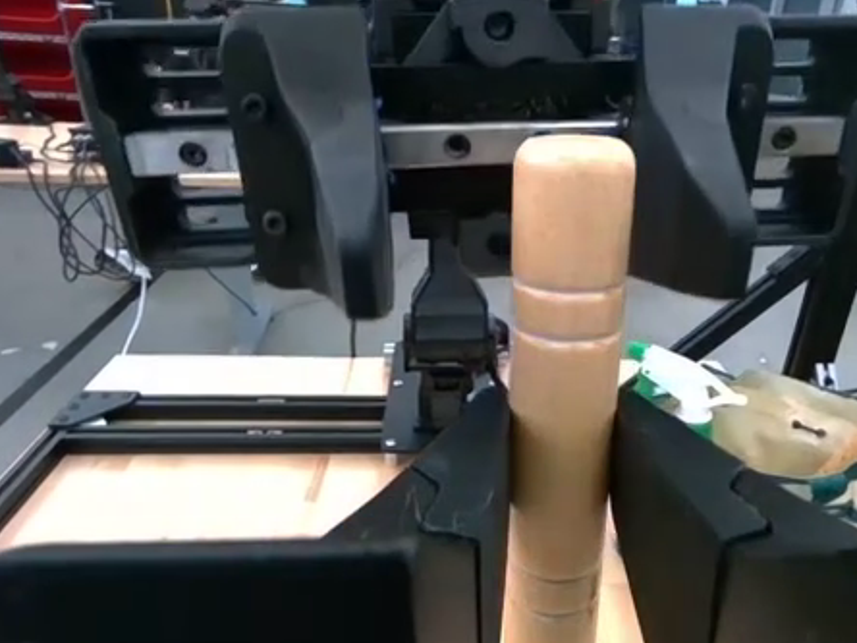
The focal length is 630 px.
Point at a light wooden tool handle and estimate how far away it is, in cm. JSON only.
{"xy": [570, 369], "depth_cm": 9.0}
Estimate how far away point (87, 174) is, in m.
1.695
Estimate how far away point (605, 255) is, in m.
0.086
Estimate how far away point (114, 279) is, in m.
2.836
